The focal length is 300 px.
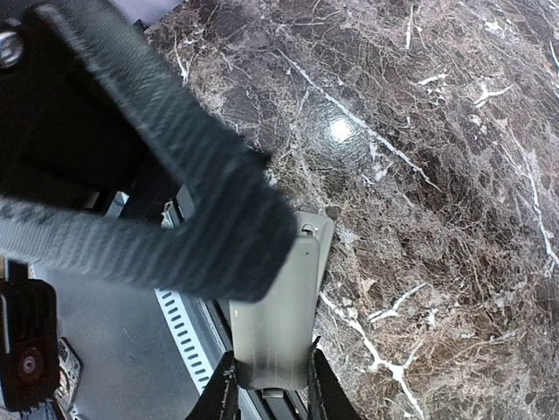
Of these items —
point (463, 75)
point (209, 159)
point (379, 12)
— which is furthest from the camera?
point (379, 12)

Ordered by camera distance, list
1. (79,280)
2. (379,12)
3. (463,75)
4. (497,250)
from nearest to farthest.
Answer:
(497,250)
(463,75)
(379,12)
(79,280)

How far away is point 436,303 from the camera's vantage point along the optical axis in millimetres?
266

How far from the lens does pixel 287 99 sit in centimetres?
35.6

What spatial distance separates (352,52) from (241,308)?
14.25 inches

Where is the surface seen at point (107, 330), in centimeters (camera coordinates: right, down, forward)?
(-25.7, 18.8, 39.8)

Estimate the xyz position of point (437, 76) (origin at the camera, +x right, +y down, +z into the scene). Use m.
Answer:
(0.199, -0.160, 0.297)

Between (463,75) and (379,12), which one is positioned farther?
(379,12)

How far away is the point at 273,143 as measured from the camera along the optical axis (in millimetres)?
353

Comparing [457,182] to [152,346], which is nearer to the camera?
[457,182]

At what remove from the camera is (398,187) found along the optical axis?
298 mm

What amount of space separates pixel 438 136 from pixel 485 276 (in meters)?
0.159

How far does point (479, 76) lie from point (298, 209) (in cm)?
28.0

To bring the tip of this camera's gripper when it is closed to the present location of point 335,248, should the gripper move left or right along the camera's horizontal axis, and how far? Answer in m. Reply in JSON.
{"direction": "right", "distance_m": 0.068}

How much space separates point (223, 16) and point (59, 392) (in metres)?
0.768

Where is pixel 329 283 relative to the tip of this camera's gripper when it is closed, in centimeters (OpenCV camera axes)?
(6.1, 2.5, 21.4)

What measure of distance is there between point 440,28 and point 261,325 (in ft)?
1.366

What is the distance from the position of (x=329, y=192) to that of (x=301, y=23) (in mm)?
252

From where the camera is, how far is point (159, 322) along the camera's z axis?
0.367 metres

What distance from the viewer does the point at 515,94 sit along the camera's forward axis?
0.850 ft

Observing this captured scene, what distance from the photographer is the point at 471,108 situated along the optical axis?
278 millimetres

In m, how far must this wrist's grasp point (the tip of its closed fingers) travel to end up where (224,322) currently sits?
0.263

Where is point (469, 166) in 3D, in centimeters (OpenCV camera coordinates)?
(21.4, -4.8, 27.3)

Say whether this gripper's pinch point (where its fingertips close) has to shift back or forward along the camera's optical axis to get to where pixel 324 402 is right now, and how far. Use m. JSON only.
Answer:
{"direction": "back", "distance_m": 0.032}

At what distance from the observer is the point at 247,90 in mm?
378

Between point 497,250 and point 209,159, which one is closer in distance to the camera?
point 209,159

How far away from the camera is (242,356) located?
83 mm
